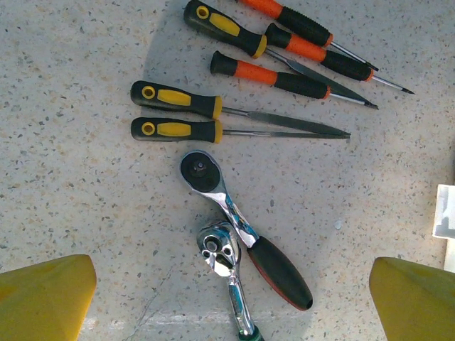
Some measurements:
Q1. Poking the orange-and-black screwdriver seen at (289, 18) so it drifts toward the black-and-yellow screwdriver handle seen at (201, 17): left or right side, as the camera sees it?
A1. Right

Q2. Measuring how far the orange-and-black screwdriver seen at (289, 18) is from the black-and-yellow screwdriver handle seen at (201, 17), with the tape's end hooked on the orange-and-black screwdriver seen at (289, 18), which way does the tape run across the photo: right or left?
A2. Left

